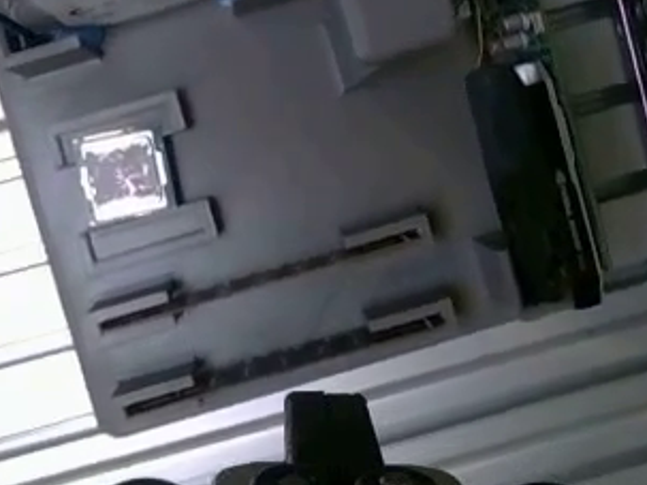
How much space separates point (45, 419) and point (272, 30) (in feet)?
0.647

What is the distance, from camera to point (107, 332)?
35.3 centimetres

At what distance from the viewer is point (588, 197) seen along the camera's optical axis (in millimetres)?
297

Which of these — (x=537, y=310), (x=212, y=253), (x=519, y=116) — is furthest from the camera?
(x=212, y=253)

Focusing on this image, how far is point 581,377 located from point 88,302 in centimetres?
21.8

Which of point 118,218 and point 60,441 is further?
point 60,441

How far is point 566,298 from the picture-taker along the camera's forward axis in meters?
0.311

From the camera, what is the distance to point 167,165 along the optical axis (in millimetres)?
350

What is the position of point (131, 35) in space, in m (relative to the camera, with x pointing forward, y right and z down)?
(0.349, -0.082, -0.088)

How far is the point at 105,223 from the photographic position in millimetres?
350

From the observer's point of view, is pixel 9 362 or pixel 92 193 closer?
pixel 92 193

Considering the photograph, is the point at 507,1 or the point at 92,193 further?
the point at 92,193

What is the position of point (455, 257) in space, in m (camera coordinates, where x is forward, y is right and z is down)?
(0.370, 0.056, 0.006)

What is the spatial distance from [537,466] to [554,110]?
0.571 feet

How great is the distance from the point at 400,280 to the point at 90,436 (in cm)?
15.3

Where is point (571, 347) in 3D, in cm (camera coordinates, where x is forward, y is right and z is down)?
(38.4, 10.8, 4.5)

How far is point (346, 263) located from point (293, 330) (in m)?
0.037

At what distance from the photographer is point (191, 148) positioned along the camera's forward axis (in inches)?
14.06

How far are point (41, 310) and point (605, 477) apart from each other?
26.0 cm

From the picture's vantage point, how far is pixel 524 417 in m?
0.387

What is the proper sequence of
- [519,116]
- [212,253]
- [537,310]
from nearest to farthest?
[519,116] < [537,310] < [212,253]

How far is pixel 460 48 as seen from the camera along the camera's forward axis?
35.9 cm

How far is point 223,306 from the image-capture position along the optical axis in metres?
0.366
